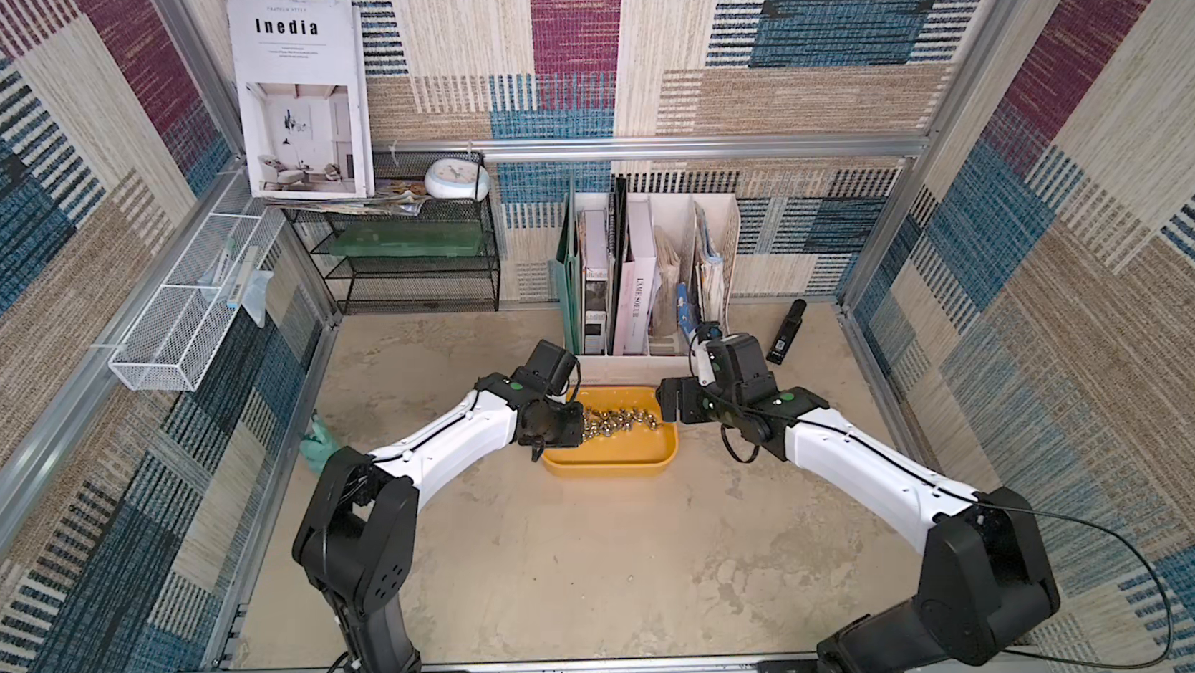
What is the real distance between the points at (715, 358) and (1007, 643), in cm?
38.3
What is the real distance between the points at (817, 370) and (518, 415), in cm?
75.9
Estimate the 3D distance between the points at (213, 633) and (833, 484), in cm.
93.7
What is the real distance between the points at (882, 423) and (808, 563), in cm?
34.8
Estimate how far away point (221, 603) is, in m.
0.879
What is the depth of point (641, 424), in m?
1.035
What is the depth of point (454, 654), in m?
0.794
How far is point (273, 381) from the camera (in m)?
1.048
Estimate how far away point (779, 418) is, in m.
0.606
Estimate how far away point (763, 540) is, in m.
0.894
